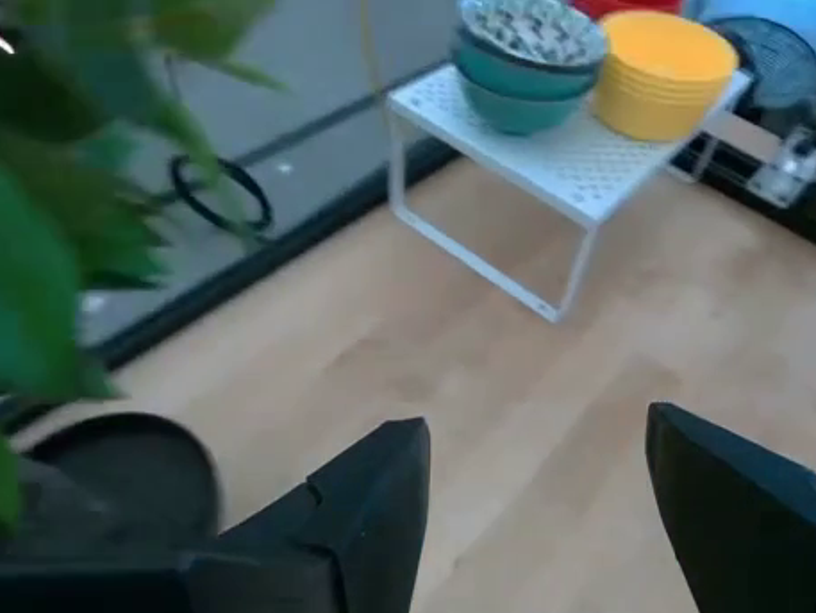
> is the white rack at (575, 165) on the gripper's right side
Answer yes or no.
yes
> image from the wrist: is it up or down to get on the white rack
up
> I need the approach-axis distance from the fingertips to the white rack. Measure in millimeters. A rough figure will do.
390 millimeters
